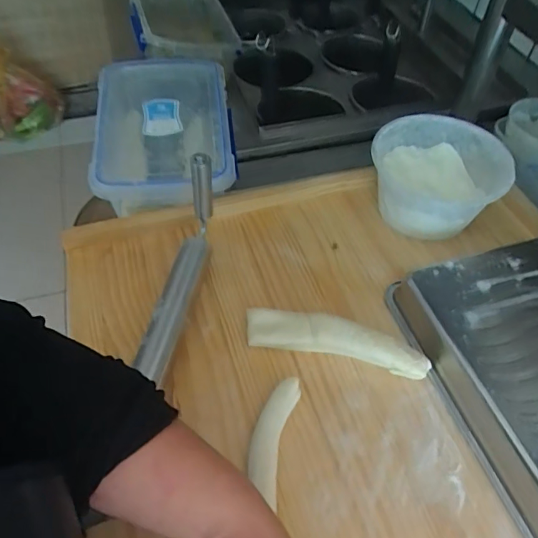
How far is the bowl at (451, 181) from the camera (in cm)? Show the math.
Edge pixels: (376, 177), (515, 177)
Physical span ≈ 17.8 cm
Span in pixels = 515 − 376 = 139 px
Focal length ≈ 470 px
Depth = focal length × physical span ÷ span in pixels = 470 × 17.8 ÷ 139 = 60.2 cm
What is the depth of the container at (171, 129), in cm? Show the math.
Edge pixels: (159, 59), (159, 207)
Physical span ≈ 21.0 cm
Span in pixels = 207 − 59 = 148 px
Depth = focal length × physical span ÷ span in pixels = 470 × 21.0 ÷ 148 = 66.7 cm
